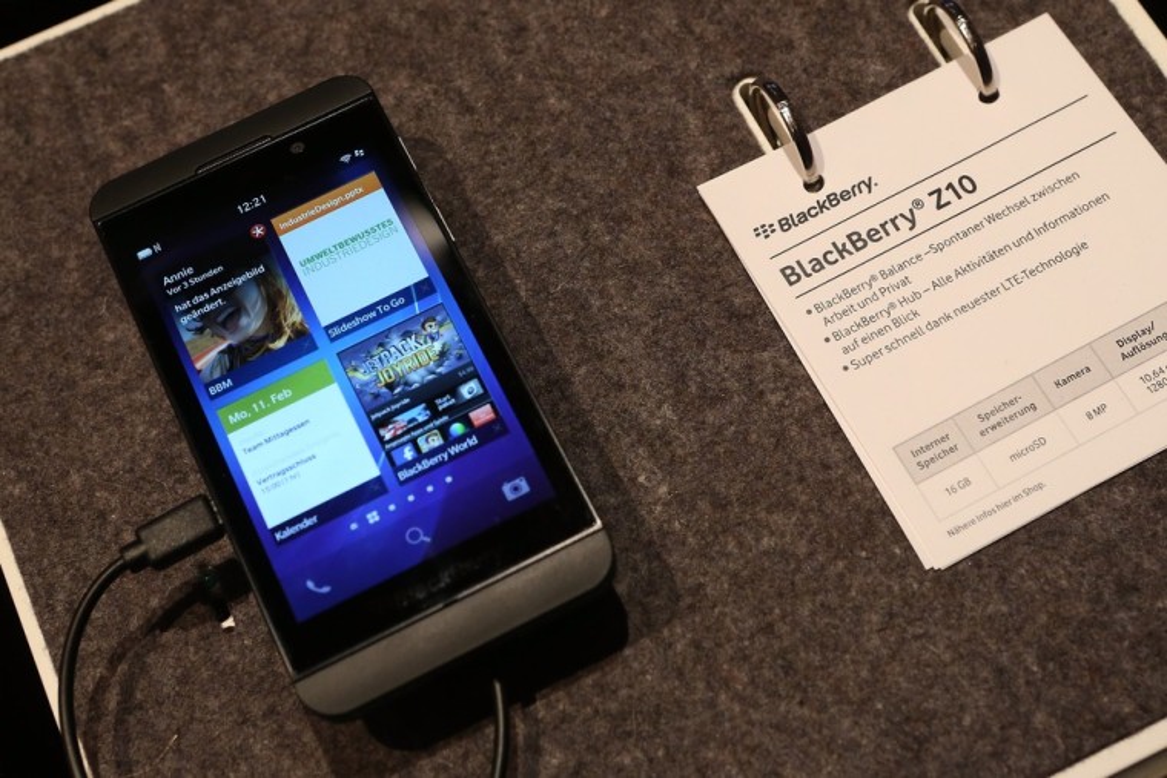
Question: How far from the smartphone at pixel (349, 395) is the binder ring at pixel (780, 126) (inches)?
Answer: Around 4.3 in

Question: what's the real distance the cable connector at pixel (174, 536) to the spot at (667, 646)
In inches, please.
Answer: Around 4.0 in

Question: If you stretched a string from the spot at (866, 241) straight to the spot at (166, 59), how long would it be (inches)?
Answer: Around 6.7 in

